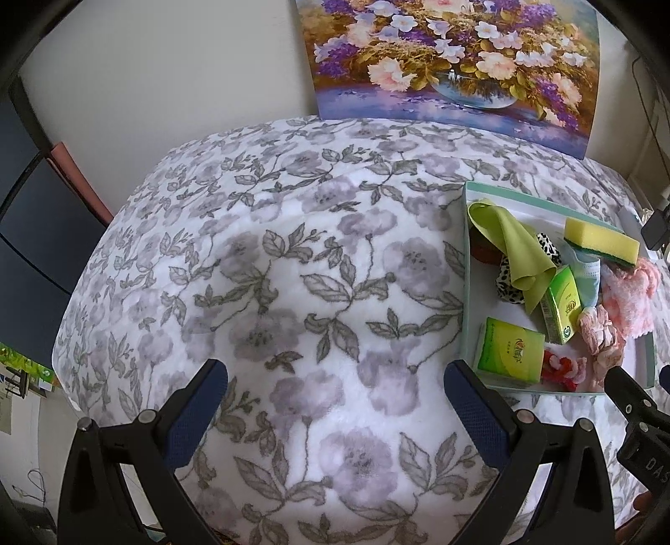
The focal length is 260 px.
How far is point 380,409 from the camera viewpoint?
0.642 ft

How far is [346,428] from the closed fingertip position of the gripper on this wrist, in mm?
103

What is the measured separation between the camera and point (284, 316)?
0.25 metres

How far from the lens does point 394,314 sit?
0.772 feet

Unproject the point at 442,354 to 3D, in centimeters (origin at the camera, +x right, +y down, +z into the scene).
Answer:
(9.6, 5.9, 20.8)

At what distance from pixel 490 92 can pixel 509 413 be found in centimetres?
51.9

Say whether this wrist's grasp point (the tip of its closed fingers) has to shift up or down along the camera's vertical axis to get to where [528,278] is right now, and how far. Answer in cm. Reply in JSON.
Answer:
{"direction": "up", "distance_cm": 4.3}

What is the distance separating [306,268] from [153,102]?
0.77m

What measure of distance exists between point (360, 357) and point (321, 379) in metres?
0.04

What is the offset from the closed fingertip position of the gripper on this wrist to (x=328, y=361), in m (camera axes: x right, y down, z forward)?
(-0.005, 0.031, 0.094)

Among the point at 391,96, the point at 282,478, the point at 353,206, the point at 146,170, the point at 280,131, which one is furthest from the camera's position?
the point at 146,170

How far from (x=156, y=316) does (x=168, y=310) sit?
24 mm

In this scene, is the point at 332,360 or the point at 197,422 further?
the point at 332,360

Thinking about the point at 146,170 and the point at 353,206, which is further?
the point at 146,170

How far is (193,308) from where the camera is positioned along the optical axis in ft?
0.92

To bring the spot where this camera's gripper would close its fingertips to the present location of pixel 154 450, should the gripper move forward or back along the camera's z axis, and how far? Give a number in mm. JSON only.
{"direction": "back", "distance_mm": 83}

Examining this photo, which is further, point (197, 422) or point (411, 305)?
point (411, 305)

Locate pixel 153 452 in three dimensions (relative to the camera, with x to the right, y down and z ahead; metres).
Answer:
(-0.049, 0.045, 0.046)

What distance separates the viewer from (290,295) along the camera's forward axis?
10.39 inches

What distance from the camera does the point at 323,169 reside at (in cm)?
36.1

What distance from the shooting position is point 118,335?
28.3 centimetres

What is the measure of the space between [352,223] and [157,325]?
28.3 centimetres

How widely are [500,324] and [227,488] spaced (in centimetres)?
29.0

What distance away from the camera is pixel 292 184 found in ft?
1.17

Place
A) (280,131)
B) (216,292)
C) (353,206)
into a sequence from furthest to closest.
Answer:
(280,131)
(353,206)
(216,292)

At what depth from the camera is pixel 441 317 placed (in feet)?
0.74

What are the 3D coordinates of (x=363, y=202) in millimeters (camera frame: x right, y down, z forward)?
(37, -108, 311)
